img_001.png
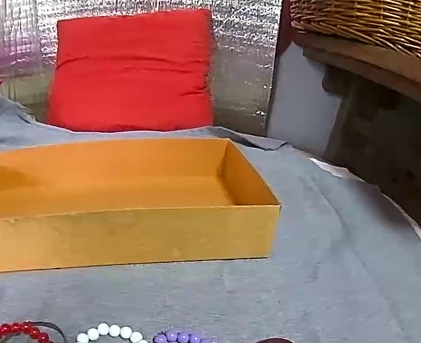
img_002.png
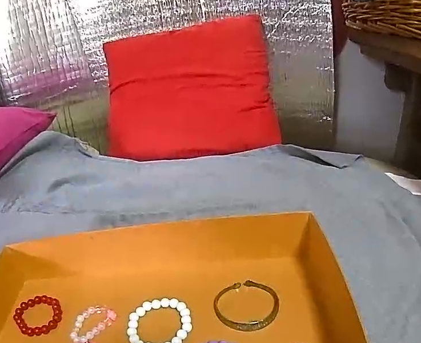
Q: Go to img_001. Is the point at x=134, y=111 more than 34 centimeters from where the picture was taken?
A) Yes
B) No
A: A)
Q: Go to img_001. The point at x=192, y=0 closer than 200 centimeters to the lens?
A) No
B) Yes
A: B)
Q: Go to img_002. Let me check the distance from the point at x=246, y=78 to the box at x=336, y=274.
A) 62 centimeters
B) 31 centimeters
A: A)
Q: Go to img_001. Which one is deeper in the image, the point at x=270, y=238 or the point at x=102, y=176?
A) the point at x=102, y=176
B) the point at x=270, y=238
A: A)
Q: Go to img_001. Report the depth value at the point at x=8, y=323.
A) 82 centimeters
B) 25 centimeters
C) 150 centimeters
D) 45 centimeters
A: B)
